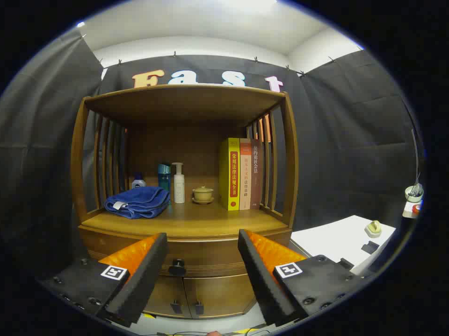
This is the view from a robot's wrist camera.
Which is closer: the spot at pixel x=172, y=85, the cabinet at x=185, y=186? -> Should be the spot at pixel x=172, y=85.
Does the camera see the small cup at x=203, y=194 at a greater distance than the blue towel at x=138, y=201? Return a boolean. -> True
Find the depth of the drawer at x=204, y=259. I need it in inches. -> Its depth is about 11.8 inches.
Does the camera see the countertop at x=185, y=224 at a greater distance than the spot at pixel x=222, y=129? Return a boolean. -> False
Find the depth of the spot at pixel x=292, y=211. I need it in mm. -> I'd say 360 millimetres.
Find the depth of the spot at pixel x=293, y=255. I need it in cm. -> Around 8.8 centimetres.
